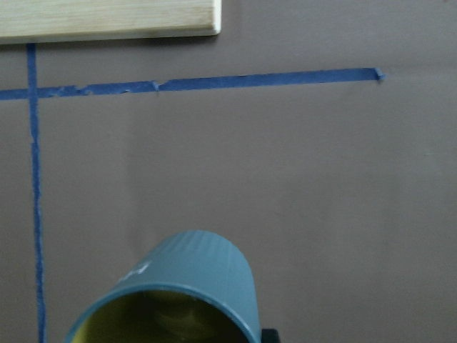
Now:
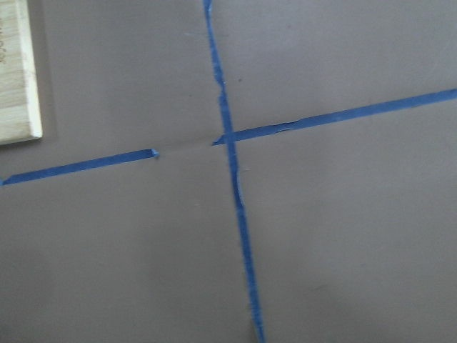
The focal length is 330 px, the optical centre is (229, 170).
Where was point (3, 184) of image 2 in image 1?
[158, 89]
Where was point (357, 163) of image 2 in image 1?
out of view
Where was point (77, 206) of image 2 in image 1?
[252, 132]
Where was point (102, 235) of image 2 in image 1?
[280, 176]
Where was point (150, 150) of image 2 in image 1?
[371, 70]
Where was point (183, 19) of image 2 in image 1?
out of view
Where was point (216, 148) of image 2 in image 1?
out of view
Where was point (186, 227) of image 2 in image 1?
[404, 183]
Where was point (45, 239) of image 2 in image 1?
[201, 170]
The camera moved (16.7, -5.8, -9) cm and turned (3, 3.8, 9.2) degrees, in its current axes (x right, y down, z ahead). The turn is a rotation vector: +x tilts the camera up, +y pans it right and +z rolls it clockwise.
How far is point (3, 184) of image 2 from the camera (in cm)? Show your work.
In image 1: (158, 89)
Lens distortion: small
Corrected for the turn = (158, 89) rotated by (-3, -3.8, -9.2) degrees = (125, 120)
Shift in x = 125 − 3 = 122 px
Pixels from centre = 125 − 229 = -104 px
Depth = (focal length × move right − pixels from centre × move ahead) ÷ shift = (330 × 16.7 − (-104) × (-9)) ÷ 122 = (5511 − 936) ÷ 122 = 4575 ÷ 122 = 37.5 cm
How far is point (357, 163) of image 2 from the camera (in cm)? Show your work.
In image 1: out of view, so can't triangulate
Depth by eye ≈ 33.8 cm
